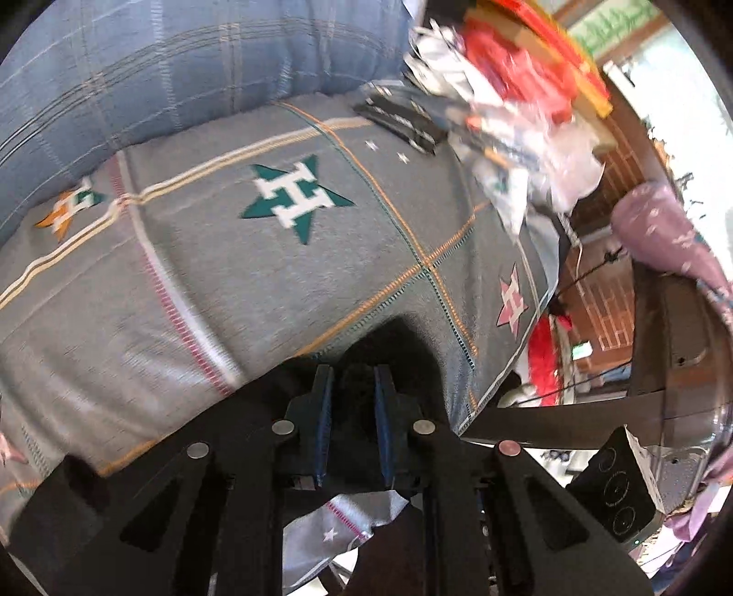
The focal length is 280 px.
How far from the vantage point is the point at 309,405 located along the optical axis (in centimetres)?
9.5

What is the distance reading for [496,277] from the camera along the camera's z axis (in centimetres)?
34.6

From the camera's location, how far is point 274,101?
30.9cm

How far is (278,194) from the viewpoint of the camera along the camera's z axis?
250 mm

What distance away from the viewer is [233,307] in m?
0.208

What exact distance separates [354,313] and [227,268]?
4.55 inches

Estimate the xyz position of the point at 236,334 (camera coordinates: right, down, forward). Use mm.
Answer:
(-90, 26, 203)

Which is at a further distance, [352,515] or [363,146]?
[363,146]

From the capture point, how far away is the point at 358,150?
1.005 ft

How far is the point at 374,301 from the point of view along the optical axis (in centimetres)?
25.9

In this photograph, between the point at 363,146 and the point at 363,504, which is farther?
the point at 363,146

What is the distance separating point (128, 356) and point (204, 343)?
6.8 cm

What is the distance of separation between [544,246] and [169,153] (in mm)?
588

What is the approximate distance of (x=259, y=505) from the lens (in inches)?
1.95

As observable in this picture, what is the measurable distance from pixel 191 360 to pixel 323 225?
16.6 centimetres

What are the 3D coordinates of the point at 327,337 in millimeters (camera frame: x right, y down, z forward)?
(-22, 31, 233)

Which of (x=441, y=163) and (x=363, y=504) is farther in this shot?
(x=441, y=163)
